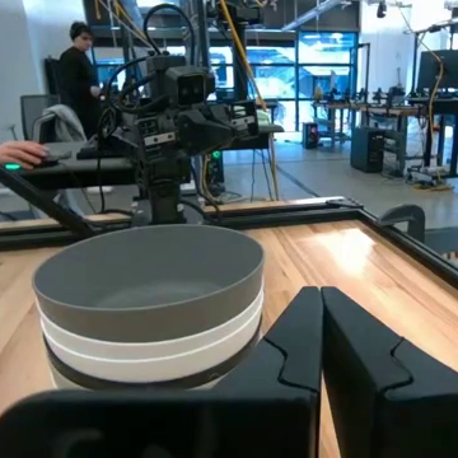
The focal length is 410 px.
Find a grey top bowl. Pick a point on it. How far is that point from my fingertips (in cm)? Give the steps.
Where the fingertips would meet: at (326, 301), depth ≈ 10.9 cm
Grey top bowl: at (145, 284), depth ≈ 36.4 cm
Forward = object depth - fingertip depth = 36.4 - 10.9 = 25.5 cm
Right of the fingertips ≈ -13.5 cm
Down from the fingertips ≈ 2.8 cm
Distance = sqrt(forward^2 + right^2 + down^2) = sqrt(25.5^2 + (-13.5)^2 + 2.8^2) = 29.0 cm
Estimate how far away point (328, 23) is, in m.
5.276
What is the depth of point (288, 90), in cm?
540.7
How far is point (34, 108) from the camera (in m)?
5.193
